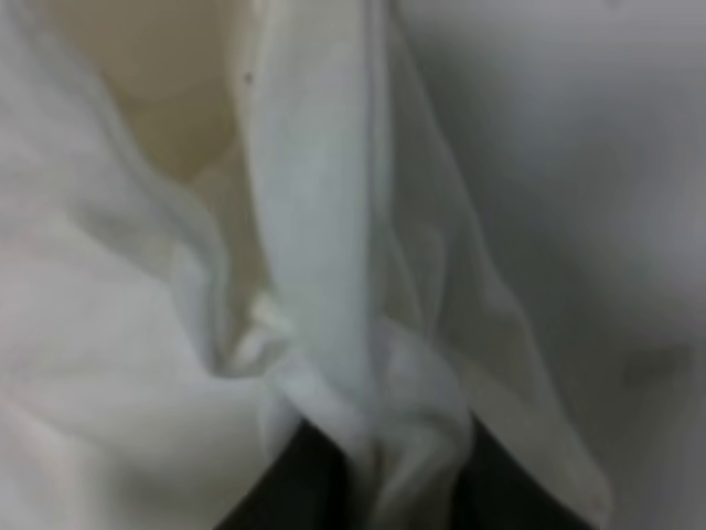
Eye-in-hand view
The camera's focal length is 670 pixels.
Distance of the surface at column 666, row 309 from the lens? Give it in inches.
Depth: 10.2 inches.
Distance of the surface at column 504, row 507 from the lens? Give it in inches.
Depth: 3.2 inches.
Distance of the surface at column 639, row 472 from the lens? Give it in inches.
Depth: 10.5 inches.
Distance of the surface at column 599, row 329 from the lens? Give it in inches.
Depth: 10.1 inches.
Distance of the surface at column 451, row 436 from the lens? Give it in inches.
Depth: 3.9 inches.
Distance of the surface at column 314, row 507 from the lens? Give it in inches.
Depth: 3.3 inches.
